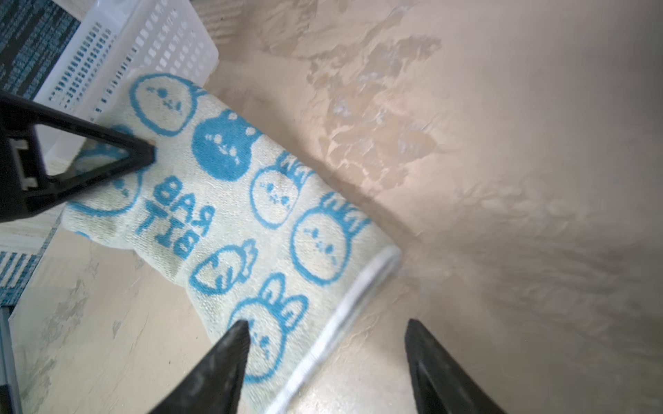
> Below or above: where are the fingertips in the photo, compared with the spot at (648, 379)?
above
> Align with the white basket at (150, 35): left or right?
left
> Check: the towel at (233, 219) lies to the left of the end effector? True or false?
true
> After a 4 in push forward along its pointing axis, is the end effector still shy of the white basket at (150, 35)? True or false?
true
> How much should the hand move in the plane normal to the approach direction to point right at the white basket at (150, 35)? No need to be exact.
left 0.20 m, up 0.13 m
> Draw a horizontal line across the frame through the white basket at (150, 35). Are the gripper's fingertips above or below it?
below
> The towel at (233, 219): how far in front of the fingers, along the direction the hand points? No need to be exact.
around 0.11 m
